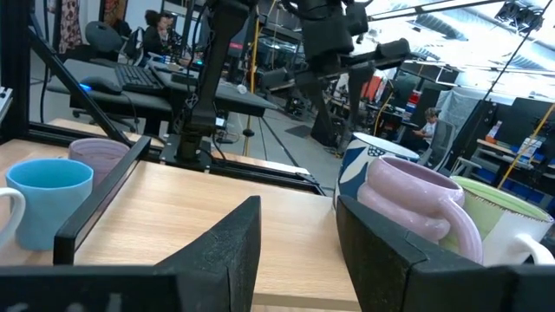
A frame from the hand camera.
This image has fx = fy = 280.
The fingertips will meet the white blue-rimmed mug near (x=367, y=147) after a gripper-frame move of 91 mm to the right, 44 mm down and 199 mm forward.
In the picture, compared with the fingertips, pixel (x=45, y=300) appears lower.
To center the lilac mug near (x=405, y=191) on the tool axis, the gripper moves 97 mm to the right and 53 mm down.
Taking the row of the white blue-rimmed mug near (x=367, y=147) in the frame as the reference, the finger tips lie below it.
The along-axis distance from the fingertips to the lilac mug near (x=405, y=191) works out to 113 mm.
